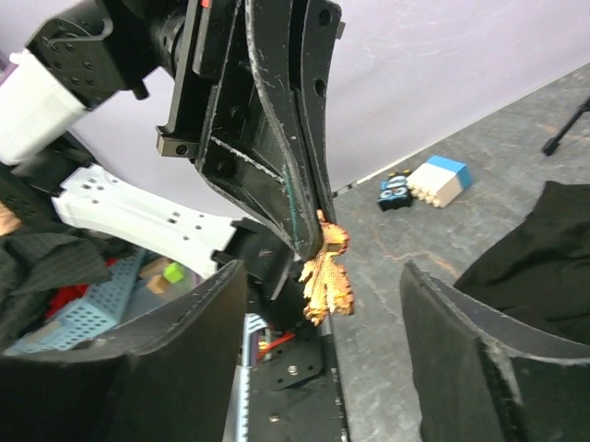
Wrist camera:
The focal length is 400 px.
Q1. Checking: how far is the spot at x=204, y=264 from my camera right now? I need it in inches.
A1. 17.3 in.

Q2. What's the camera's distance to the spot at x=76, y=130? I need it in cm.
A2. 68.2 cm.

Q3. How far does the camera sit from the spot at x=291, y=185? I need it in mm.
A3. 177 mm.

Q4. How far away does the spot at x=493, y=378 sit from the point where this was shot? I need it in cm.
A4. 6.5 cm.

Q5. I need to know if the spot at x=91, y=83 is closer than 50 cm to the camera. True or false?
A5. True.

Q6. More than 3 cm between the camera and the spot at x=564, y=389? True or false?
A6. True.

